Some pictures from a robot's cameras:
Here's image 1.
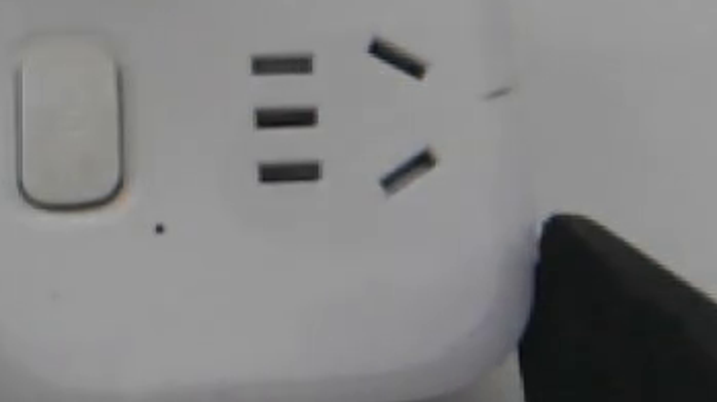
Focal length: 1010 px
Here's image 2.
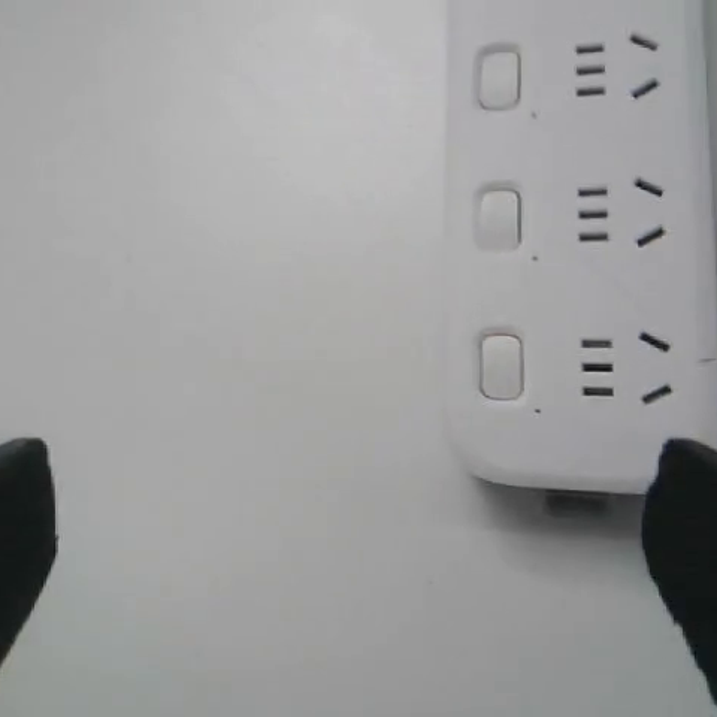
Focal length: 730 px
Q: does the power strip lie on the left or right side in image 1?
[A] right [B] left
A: [B]
